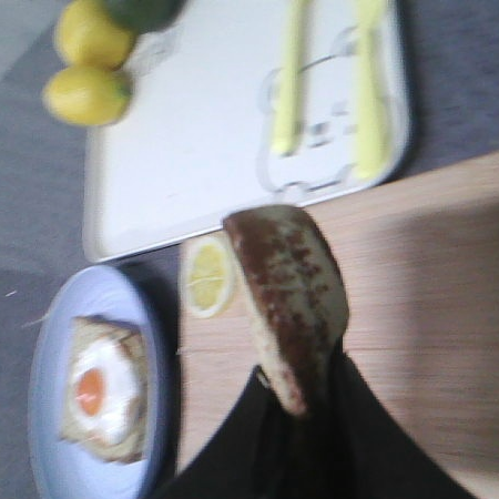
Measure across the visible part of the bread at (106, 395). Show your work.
Real size ≈ 10.4 cm
Edge pixels: (99, 458), (115, 324)
Size in the image = √((115 - 99)² + (458 - 324)²) = 135 px
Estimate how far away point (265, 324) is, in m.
0.097
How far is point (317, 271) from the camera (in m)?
0.107
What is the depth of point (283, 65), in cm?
36.9
